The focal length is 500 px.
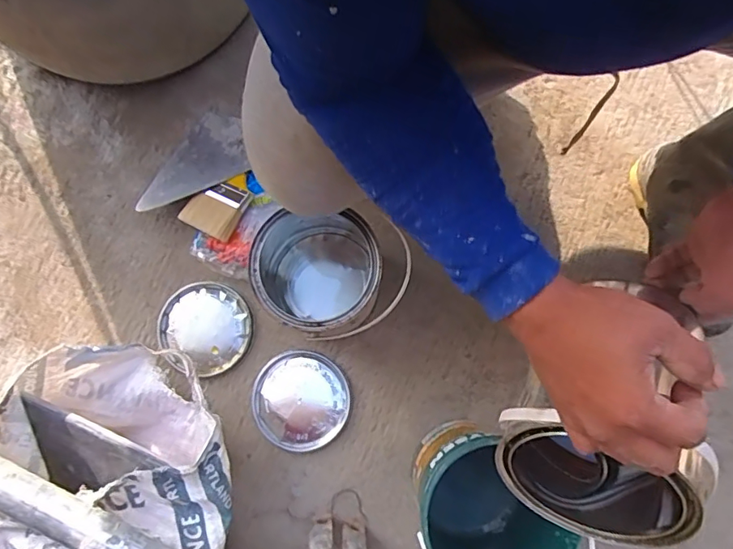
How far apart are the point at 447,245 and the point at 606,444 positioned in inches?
6.75

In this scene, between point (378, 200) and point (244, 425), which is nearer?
point (378, 200)

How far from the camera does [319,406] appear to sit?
76.6cm

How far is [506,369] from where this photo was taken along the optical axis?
783 mm

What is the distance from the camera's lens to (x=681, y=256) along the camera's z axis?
51.5 cm

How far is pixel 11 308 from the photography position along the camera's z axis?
2.553 feet

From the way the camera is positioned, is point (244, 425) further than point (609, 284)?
Yes

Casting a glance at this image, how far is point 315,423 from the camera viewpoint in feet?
2.494

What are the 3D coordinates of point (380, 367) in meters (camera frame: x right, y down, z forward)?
(0.022, 0.145, 0.781)

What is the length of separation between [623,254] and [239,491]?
700mm

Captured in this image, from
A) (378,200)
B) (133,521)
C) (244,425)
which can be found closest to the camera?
(378,200)

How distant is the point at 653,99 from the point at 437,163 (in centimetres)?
67.3

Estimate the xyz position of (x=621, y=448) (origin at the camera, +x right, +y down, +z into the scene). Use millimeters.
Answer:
(169, 115, 337)

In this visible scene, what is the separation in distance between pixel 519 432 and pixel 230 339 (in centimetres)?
48.4

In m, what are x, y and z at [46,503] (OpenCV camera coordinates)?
(-0.355, 0.254, 0.539)

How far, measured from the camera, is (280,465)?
0.763 m

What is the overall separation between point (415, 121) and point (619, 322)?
0.190 metres

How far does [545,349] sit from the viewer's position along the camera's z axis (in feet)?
1.136

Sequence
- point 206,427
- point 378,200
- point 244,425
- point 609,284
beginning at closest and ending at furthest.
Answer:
1. point 378,200
2. point 609,284
3. point 206,427
4. point 244,425

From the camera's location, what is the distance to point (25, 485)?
0.545m

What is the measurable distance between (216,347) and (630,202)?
2.301ft

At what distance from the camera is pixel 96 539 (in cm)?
53.2

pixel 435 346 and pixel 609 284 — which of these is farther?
pixel 435 346
